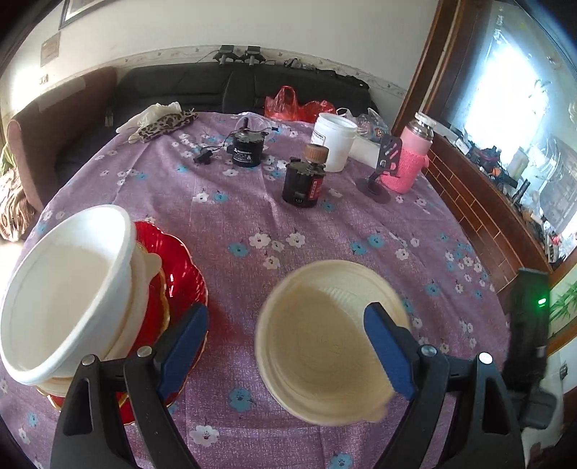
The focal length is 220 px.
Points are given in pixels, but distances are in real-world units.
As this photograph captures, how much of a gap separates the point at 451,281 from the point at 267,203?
343mm

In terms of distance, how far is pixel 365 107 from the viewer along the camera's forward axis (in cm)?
124.0

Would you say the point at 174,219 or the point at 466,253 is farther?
the point at 466,253

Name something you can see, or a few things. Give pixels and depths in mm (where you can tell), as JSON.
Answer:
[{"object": "phone stand", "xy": [382, 173]}, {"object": "pink bottle", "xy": [411, 158], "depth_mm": 378}, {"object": "white tub", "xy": [333, 140], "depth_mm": 380}, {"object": "red label", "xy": [315, 187], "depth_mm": 316}, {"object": "cream bowl", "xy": [324, 335]}, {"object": "white bowl", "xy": [61, 288]}]

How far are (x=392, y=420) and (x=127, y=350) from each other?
247 millimetres

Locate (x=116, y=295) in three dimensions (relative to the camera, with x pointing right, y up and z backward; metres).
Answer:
(-0.082, -0.025, -0.081)

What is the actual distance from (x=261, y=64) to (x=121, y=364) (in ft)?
5.295

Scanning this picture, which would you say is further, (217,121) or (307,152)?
(217,121)

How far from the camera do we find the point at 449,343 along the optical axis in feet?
0.746

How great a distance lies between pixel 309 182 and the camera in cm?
30.4

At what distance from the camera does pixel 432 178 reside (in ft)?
3.360

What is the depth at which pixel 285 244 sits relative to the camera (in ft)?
0.935

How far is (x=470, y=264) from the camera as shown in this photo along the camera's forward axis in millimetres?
339

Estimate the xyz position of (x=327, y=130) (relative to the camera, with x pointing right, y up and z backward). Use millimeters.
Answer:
(77, 212, -372)

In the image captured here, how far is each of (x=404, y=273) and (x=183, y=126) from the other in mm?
581

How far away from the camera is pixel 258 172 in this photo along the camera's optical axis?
0.380 meters

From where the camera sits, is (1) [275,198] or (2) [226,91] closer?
(1) [275,198]

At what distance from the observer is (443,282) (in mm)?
301
